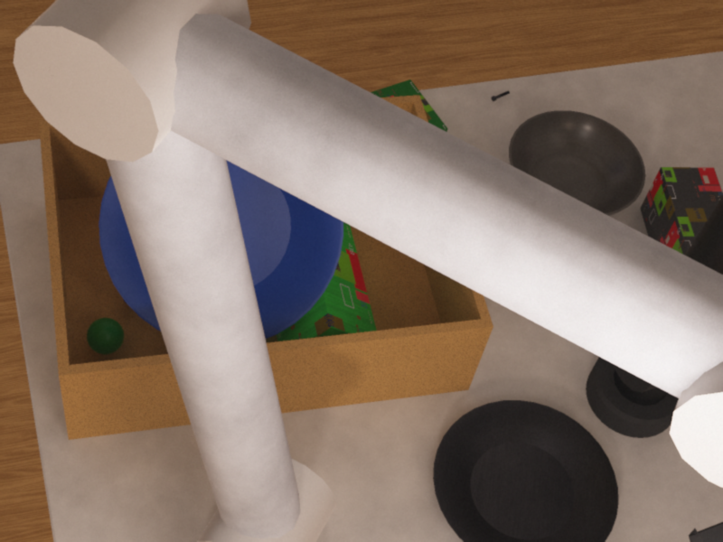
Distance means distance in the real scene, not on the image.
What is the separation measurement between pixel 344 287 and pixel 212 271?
50.0 centimetres

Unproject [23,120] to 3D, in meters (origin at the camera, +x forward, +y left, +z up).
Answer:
(2.395, 0.674, 0.300)

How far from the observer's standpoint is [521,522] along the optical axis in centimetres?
114.8

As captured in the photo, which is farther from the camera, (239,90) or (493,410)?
(493,410)

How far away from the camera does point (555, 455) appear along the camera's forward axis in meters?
1.19

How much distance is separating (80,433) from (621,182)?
678mm

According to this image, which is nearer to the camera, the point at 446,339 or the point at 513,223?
the point at 513,223

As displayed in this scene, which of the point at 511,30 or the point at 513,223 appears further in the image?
the point at 511,30

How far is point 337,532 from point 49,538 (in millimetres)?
928

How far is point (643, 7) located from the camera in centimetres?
283.2

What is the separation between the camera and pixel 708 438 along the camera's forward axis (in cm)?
56.7

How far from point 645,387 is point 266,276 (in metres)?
0.38

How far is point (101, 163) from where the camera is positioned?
1.27m

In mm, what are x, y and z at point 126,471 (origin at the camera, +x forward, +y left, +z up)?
(1132, 221, -189)

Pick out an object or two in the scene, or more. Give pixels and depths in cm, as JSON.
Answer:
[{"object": "ball", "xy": [105, 336], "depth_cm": 117.2}, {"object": "bowl", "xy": [580, 158], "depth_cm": 143.2}]

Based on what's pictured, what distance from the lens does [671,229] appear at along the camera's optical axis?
1.32m

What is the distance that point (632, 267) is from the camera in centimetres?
55.9

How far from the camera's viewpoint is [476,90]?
148.4 cm
